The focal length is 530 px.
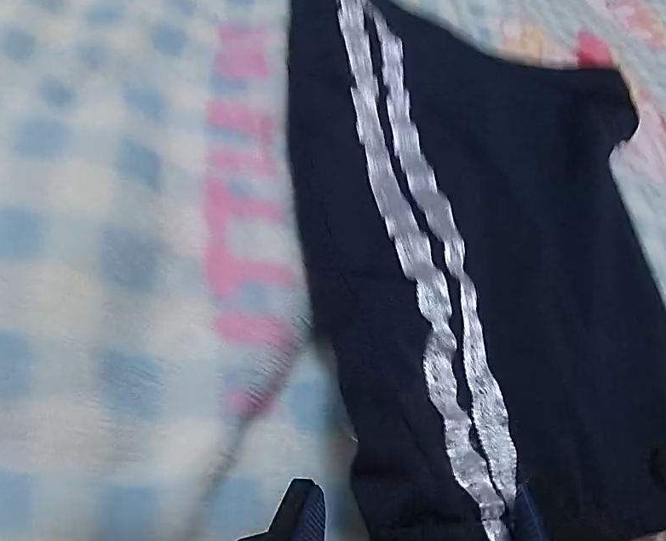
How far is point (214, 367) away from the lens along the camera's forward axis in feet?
0.389

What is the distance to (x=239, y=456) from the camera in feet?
0.374

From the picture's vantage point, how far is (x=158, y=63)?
16.8cm

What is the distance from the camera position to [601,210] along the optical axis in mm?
210

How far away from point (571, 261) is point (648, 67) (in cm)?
44.1

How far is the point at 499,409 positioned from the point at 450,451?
2.3cm

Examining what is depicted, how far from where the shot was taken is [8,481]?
0.283 feet

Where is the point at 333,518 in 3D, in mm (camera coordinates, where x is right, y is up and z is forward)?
(-1, -63, 123)

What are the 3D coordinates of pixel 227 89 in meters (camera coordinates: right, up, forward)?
(-0.037, 0.062, 0.171)

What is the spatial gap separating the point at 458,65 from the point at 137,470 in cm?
22.1

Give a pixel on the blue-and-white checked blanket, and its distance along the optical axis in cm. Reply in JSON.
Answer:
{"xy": [2, 218], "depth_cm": 10.5}

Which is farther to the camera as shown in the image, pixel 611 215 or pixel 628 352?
pixel 611 215

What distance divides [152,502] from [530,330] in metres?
0.121

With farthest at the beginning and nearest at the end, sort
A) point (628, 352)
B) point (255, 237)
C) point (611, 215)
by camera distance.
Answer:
1. point (611, 215)
2. point (628, 352)
3. point (255, 237)

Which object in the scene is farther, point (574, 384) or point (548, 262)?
point (548, 262)

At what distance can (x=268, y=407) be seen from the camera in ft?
0.406

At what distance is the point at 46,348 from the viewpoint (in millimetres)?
98

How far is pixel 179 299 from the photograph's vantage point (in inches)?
4.76
